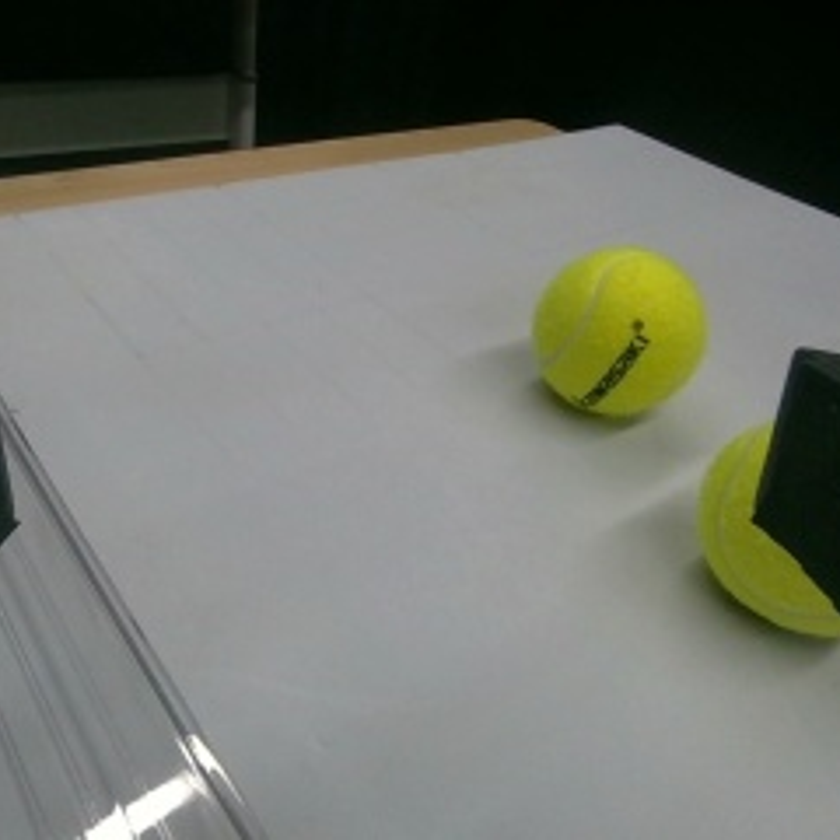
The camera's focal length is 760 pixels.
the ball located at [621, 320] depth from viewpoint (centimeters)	28.0
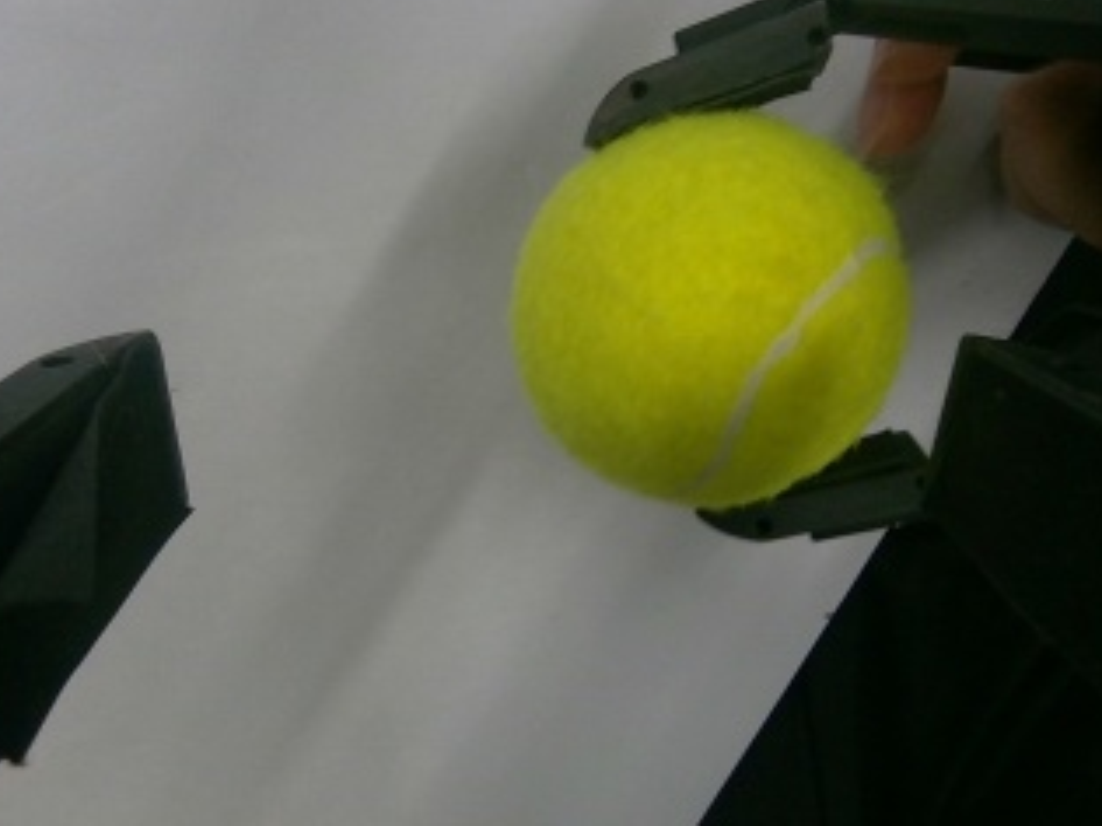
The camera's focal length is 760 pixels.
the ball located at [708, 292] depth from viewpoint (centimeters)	10.3
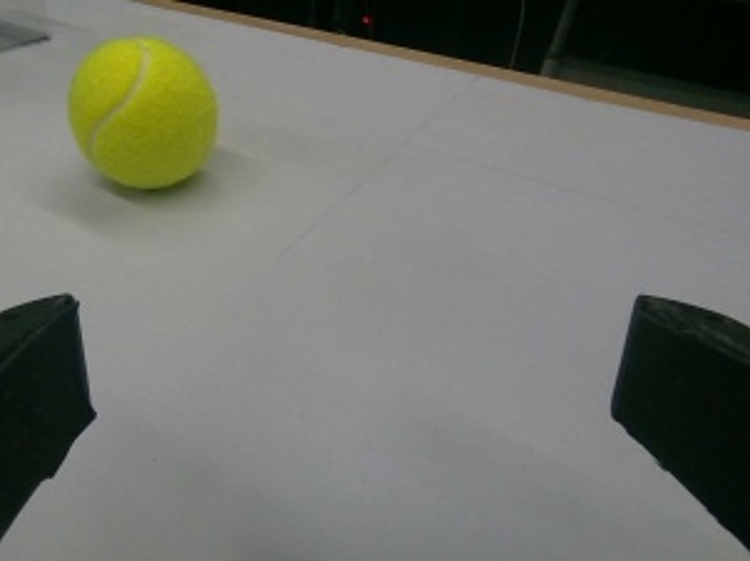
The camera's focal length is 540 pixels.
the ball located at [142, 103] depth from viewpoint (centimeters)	22.0
